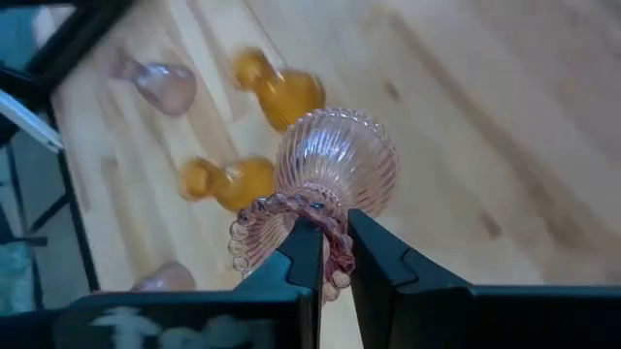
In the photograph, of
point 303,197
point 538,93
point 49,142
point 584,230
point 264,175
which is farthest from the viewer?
point 49,142

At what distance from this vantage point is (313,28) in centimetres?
34.2

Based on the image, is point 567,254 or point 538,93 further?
point 538,93

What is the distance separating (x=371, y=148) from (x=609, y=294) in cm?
10.5

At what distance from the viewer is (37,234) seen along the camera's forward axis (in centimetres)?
49.8

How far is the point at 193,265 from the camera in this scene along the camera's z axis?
36.3 cm

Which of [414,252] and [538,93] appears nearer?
[414,252]

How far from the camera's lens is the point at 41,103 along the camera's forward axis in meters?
0.526

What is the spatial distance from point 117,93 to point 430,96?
1.435 feet

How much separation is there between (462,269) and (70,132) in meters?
0.584

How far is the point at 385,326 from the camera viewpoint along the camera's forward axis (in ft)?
0.215

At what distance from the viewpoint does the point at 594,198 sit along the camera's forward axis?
225mm

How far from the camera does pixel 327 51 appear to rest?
33.1 centimetres

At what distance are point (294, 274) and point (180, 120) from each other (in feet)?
1.272

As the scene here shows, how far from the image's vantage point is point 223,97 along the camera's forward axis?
1.247ft

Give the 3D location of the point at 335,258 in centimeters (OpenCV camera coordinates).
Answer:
(0.7, 2.4, 8.8)

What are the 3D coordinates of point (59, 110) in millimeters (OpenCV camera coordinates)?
(-420, -104, 522)

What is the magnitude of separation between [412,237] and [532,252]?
0.285 ft

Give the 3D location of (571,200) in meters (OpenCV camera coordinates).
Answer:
(0.193, 0.021, 0.230)

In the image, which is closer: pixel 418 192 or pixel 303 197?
pixel 303 197

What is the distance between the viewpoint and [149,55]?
0.448 metres

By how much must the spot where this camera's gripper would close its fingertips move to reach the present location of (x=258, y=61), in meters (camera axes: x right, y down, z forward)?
(-0.052, -0.107, 0.143)

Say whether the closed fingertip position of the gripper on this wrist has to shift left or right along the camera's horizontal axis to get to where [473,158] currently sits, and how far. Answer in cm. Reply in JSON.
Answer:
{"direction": "right", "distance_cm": 12.6}

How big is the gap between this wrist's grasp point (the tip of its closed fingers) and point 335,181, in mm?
20

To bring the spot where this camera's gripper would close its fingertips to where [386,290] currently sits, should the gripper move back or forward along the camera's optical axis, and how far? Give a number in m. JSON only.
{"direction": "back", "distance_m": 0.045}

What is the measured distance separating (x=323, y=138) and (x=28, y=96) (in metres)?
0.607

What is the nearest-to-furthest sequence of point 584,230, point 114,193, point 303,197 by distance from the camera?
1. point 303,197
2. point 584,230
3. point 114,193
